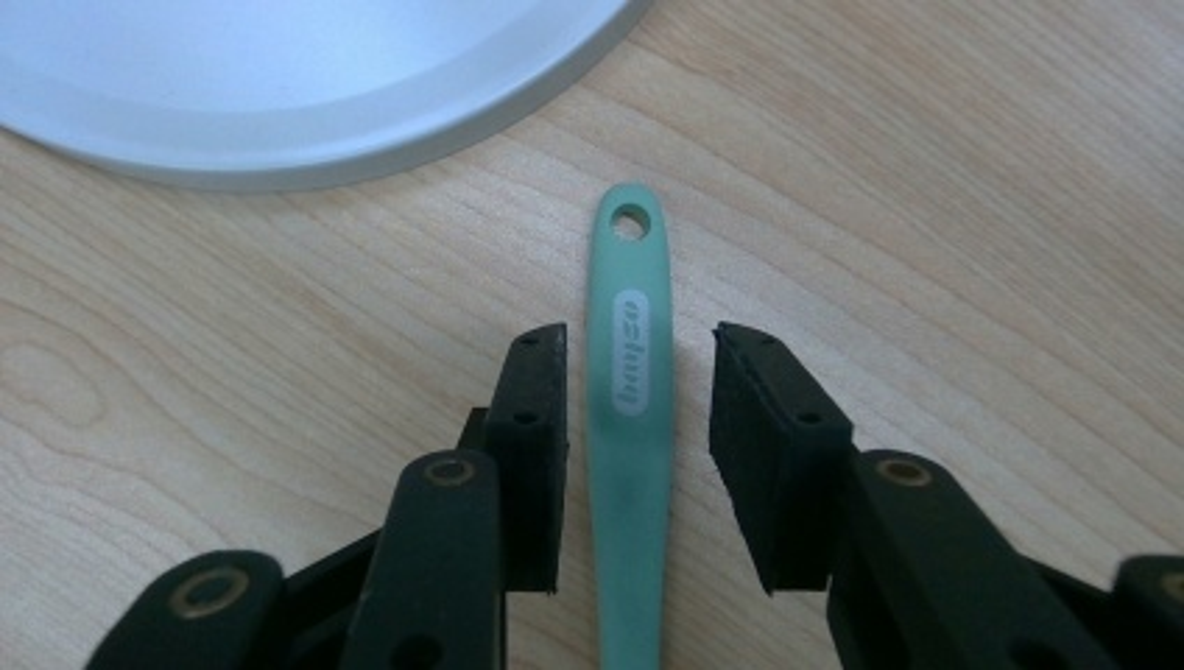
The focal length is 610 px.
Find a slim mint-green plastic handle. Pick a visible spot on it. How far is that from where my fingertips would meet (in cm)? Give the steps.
Where the fingertips would meet: at (639, 370), depth ≈ 11.2 cm
Slim mint-green plastic handle: at (629, 333), depth ≈ 12.3 cm
Ahead = object depth - fingertip depth = 12.3 - 11.2 = 1.1 cm
Right of the fingertips ≈ -0.1 cm
Down from the fingertips ≈ -0.7 cm
Distance = sqrt(ahead^2 + right^2 + down^2) = sqrt(1.1^2 + (-0.1)^2 + (-0.7)^2) = 1.3 cm
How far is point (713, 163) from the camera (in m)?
0.132
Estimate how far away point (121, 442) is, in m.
0.125
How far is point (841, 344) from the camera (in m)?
0.130
